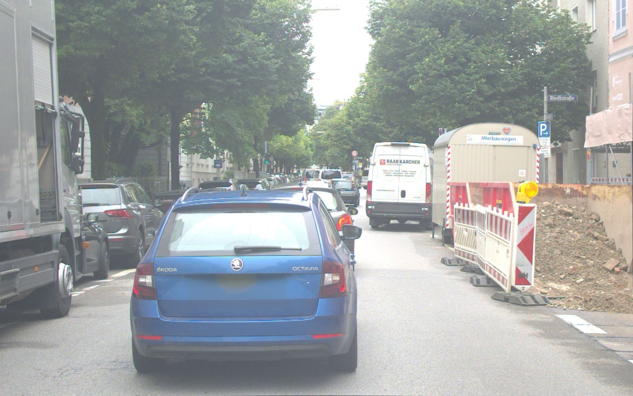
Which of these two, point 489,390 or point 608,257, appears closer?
point 489,390

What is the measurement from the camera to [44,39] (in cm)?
1180

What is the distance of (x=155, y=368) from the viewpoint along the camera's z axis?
854 cm

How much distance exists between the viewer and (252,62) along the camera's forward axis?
36025 millimetres

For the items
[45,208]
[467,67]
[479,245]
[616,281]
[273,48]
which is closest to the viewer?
[45,208]

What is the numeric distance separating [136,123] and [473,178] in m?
33.3

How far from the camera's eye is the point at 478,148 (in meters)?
26.2

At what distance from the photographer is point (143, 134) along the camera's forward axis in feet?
184

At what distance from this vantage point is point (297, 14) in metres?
36.3

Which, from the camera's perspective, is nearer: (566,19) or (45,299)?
(45,299)

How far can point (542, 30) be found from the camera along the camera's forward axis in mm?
39538

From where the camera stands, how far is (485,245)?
62.1ft

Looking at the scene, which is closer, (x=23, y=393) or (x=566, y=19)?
(x=23, y=393)

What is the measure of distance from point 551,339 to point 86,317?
5260mm

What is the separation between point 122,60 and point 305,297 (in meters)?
20.2

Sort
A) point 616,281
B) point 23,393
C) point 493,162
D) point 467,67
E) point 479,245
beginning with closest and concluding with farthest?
point 23,393 → point 616,281 → point 479,245 → point 493,162 → point 467,67

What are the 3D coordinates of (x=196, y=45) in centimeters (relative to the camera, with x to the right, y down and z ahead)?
(-276, -346, 2657)

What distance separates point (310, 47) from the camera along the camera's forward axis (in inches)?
1492

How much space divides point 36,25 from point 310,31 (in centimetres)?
2614

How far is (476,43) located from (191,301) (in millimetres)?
32667

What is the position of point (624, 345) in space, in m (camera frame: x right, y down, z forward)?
(2.99, 1.46, 10.91)

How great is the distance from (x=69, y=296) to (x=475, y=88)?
26784 mm

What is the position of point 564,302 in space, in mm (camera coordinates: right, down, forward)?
(3244, 1397, 14655)
